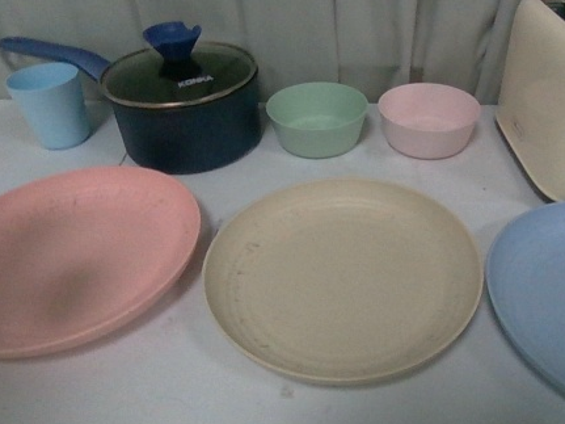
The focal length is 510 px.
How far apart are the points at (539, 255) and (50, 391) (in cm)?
40.2
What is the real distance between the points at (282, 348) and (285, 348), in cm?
0.2
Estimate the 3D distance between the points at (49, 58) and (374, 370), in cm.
55.5
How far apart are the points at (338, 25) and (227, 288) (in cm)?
35.6
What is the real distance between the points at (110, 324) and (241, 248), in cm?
12.2
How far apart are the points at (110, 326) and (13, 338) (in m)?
0.081
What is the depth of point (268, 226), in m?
0.482
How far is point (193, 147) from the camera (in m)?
0.572
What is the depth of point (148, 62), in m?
0.595
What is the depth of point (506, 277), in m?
0.429
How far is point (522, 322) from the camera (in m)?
0.392
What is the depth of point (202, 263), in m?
0.421
